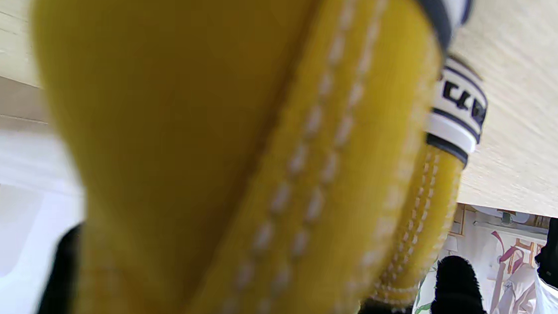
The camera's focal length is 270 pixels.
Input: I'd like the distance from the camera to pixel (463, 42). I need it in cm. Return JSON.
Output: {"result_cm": 7}
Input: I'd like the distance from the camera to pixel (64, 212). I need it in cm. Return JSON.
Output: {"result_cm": 46}
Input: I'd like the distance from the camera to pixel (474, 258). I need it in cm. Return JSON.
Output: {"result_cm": 117}
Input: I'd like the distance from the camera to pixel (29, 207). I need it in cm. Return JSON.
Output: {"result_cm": 44}
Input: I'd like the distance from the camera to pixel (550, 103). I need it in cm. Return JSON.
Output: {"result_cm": 9}
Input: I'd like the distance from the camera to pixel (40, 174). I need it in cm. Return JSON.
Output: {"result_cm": 45}
